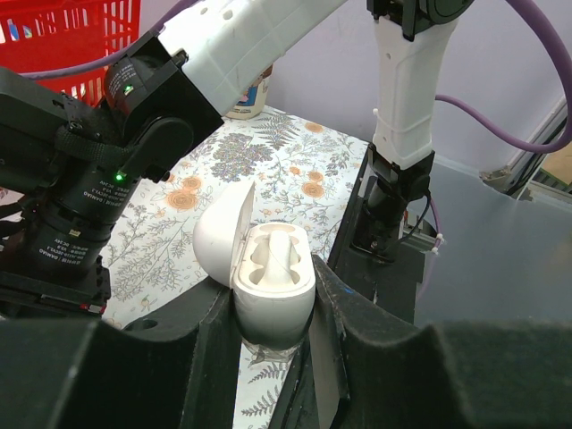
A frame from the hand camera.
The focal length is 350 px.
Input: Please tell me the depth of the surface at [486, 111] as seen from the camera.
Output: It's about 27.4in away.
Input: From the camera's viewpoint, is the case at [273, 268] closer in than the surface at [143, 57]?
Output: Yes.
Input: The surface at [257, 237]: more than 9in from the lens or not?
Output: No.
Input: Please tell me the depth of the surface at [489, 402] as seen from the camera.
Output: Its depth is about 1.2in.
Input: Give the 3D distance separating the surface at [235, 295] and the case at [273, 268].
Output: Around 0.5in, point to point.
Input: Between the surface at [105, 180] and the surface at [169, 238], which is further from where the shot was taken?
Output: The surface at [169, 238], I'd say.
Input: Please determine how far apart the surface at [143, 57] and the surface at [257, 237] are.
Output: Straight line: 7.6in.
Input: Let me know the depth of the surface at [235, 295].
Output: I'd estimate 3.9in.
